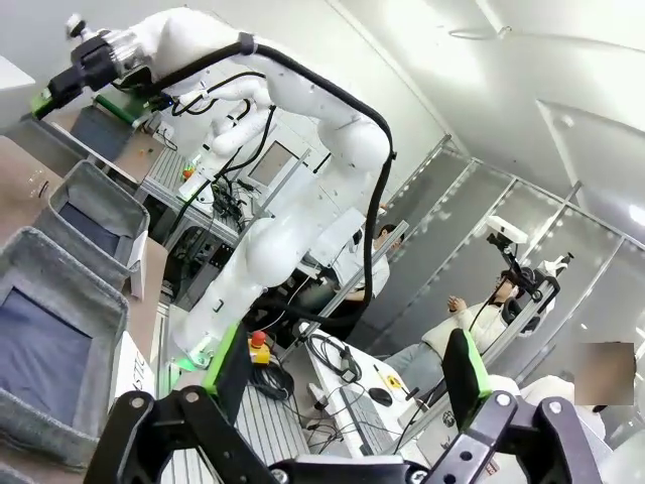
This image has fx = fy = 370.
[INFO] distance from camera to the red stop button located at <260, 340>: 1020 mm
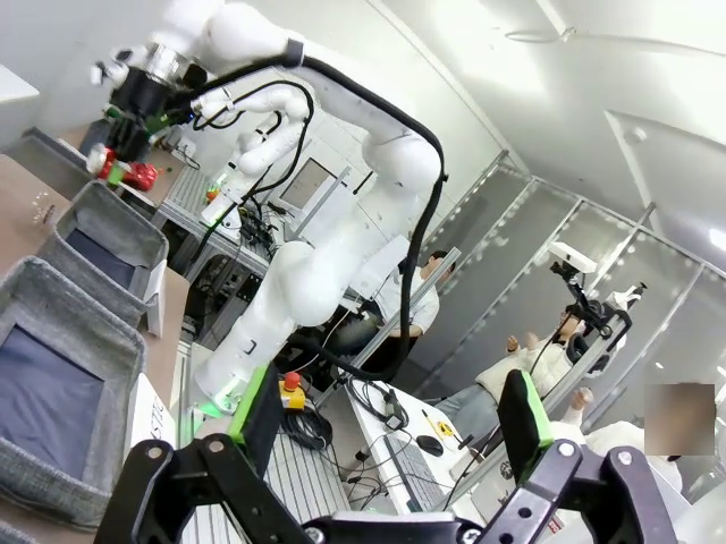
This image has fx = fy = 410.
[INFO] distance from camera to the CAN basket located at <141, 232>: 801 mm
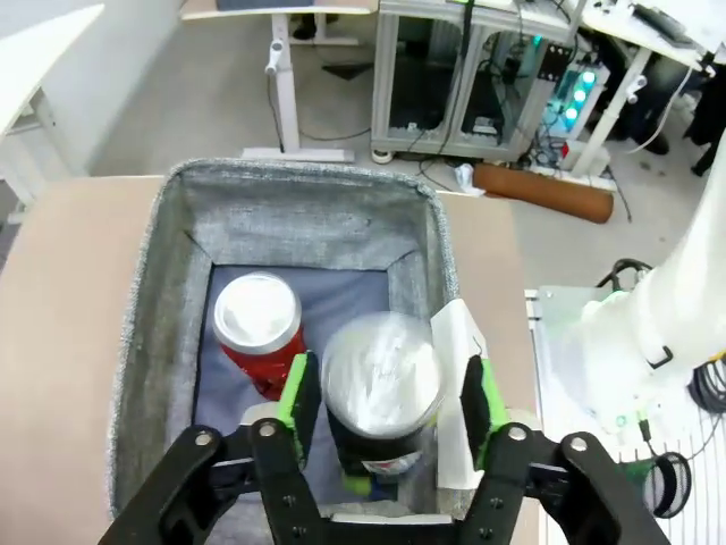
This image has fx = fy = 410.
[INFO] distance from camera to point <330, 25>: 2202 mm
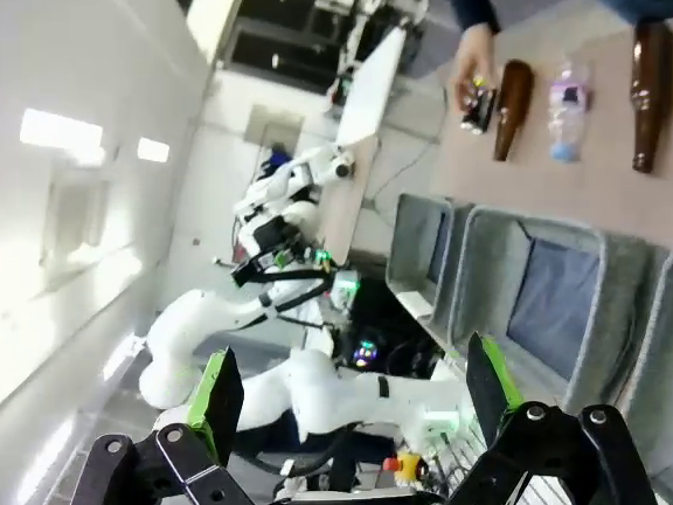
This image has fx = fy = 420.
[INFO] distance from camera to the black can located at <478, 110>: 821 mm
